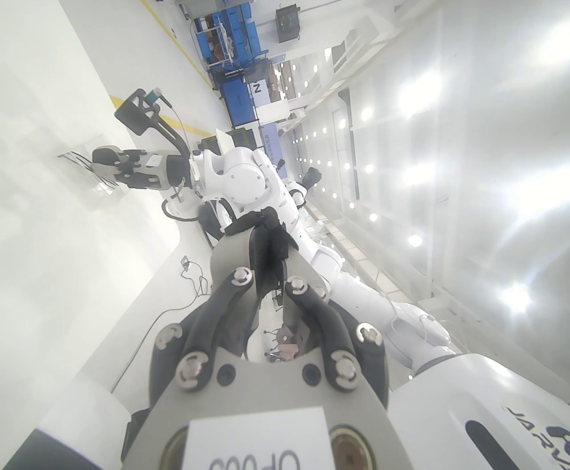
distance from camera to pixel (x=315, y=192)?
It's 7.88 m away.
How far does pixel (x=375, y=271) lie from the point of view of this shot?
Looks like 6.51 m.
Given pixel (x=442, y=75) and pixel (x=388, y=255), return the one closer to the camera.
Pixel (x=442, y=75) is in front.
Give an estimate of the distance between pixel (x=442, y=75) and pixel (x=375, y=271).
About 5.09 m, straight-line.
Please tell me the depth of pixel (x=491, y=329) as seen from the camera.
I'd say 4.43 m.
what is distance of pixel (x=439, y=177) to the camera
Around 4.47 m.
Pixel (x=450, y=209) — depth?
4.46 m from the camera.
